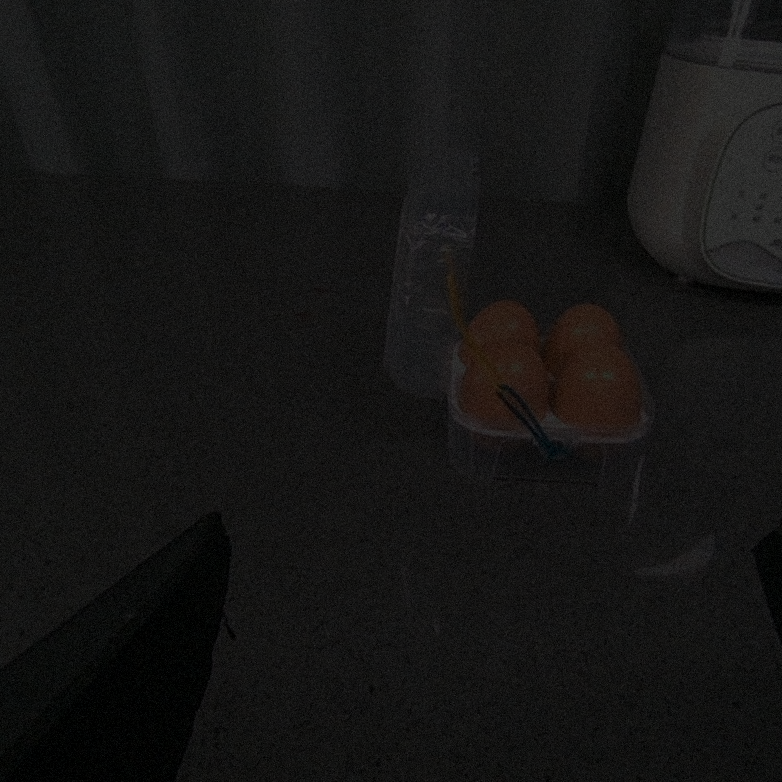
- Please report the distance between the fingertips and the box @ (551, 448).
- 19.9 cm.
